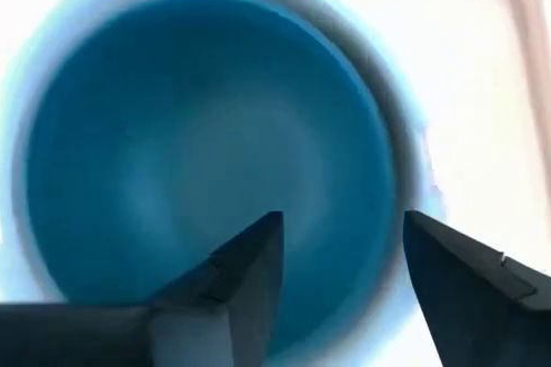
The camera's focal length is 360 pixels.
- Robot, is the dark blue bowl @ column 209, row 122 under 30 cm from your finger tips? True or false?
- True
